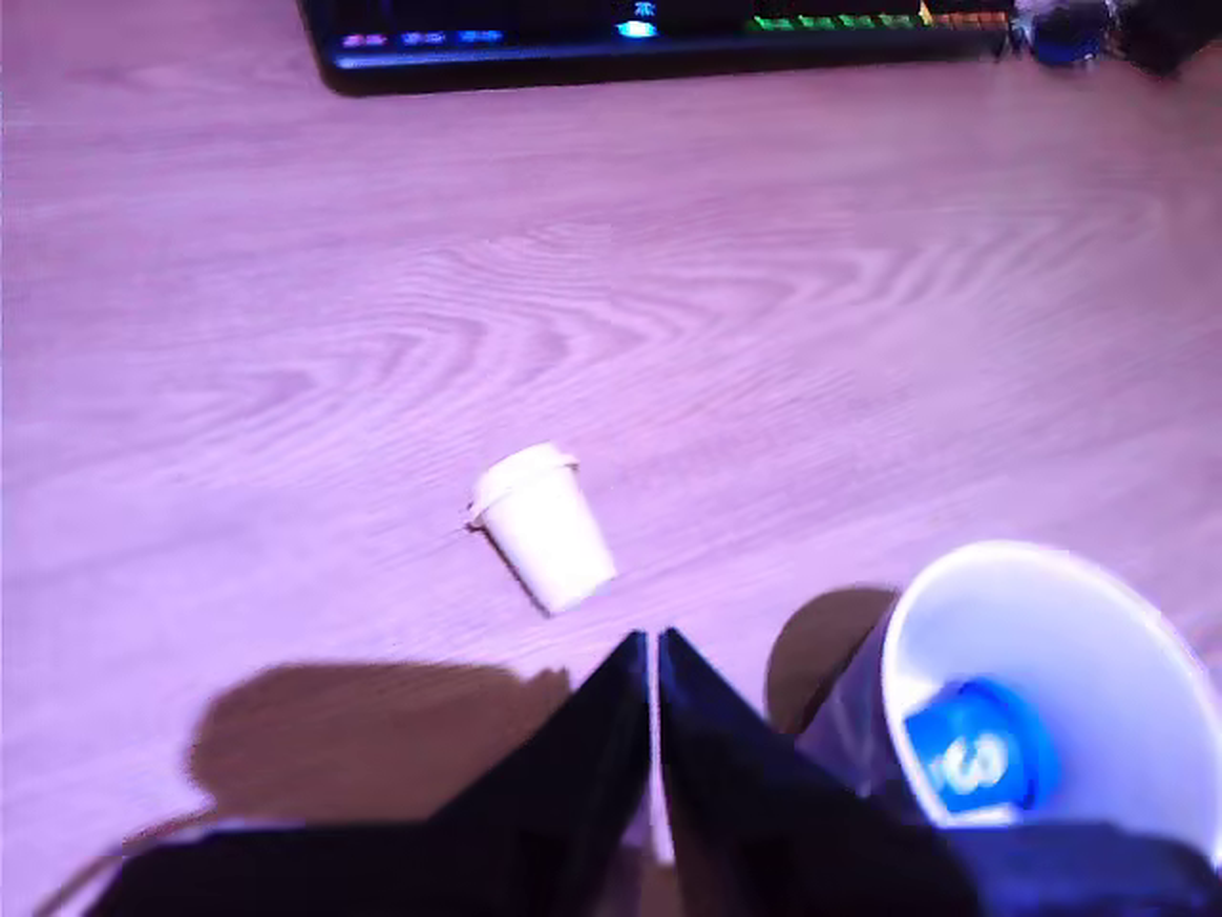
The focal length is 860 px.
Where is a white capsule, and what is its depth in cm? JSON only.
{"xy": [543, 530], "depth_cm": 24.8}
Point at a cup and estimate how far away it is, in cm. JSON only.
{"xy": [1039, 629], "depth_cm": 22.6}
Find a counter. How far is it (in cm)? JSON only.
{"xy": [800, 306], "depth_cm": 34.8}
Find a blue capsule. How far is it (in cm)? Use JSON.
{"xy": [978, 749], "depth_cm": 22.6}
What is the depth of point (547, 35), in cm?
36.7
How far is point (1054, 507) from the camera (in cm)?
32.0
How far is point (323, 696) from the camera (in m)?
0.23
